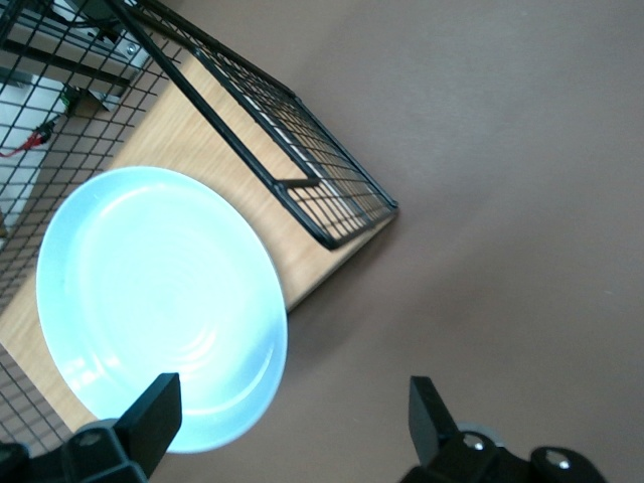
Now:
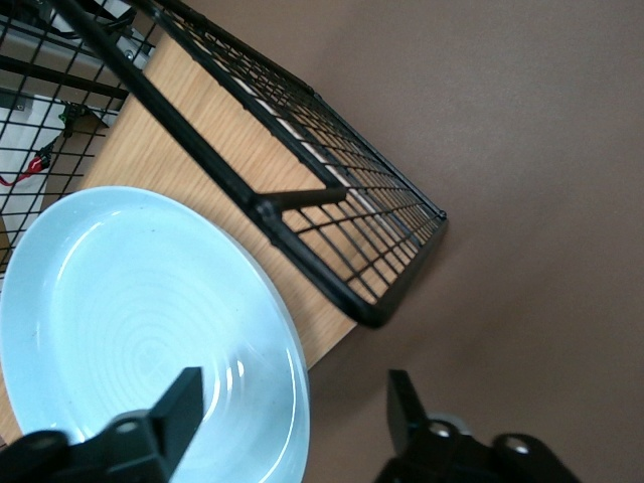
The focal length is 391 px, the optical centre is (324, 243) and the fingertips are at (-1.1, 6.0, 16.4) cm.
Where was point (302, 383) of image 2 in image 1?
[282, 317]
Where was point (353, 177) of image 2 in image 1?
[325, 171]
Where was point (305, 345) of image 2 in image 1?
[285, 290]
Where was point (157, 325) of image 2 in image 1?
[171, 274]
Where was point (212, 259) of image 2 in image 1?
[219, 224]
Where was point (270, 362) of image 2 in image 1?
[258, 303]
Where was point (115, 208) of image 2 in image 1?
[142, 183]
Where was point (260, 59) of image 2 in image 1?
[261, 76]
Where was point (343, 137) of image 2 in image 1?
[319, 139]
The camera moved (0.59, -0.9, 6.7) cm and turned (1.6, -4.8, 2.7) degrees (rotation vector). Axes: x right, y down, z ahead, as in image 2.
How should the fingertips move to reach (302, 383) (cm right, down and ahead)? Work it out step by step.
In image 1: (282, 317)
Lens distortion: small
Corrected for the turn = (282, 317) rotated by (-1.6, 4.8, -2.7) degrees = (319, 329)
Parallax in y = 329 − 383 = -54 px
Pixels from centre = 329 − 243 = 86 px
Depth = (focal length × move down − pixels from centre × move ahead) / parallax = (391 × (-0.9) − 86 × 6.7) / (-54) = (-351.9 − 576.2) / (-54) = -928.1 / (-54) = 17.2 cm
Right of the camera = (x − centre x) × depth / focal length = (302 − 324) × 17.2 / 391 = -1.0 cm
Down from the camera = (y − centre y) × depth / focal length = (383 − 243) × 17.2 / 391 = 6.2 cm
From the fingertips = (right, down, depth) − fingertips = (-1.0, 6.2, 17.2) − (-1.1, 6.0, 16.4) = (0.1, 0.2, 0.8) cm
Would closing now pinch that exact spot? maybe
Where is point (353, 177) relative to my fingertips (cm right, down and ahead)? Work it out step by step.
In image 1: (325, 171)
Lens distortion: small
Corrected for the turn = (325, 171) rotated by (-1.6, 4.8, -2.7) degrees = (355, 181)
Parallax in y = 181 − 177 = 4 px, too small to triangulate
Depth ≈ 16.0 cm
Right of the camera = (x − centre x) × depth / focal length = (353 − 324) × 16.0 / 391 = 1.2 cm
Down from the camera = (y − centre y) × depth / focal length = (177 − 243) × 16.0 / 391 = -2.7 cm
From the fingertips = (right, down, depth) − fingertips = (1.2, -2.7, 16.0) − (-1.1, 6.0, 16.4) = (2.3, -8.7, -0.4) cm
Would closing now pinch that exact spot? no
